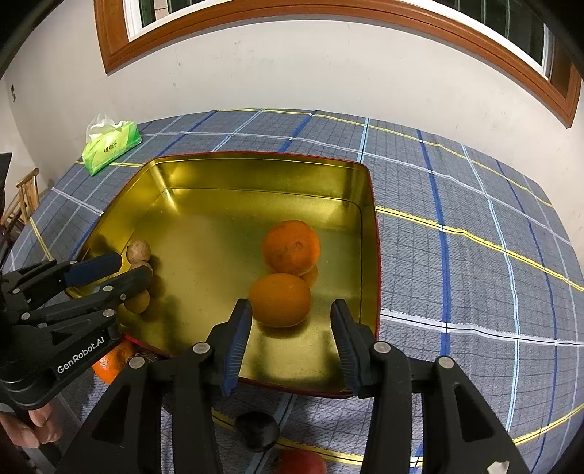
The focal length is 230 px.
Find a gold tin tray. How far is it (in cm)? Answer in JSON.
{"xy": [203, 211], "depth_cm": 21.8}
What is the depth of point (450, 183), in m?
0.245
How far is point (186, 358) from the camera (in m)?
0.067
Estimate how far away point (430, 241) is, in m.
0.190
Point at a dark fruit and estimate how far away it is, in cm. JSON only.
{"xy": [258, 430], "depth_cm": 9.3}
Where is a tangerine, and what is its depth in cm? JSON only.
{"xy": [291, 245], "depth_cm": 15.0}
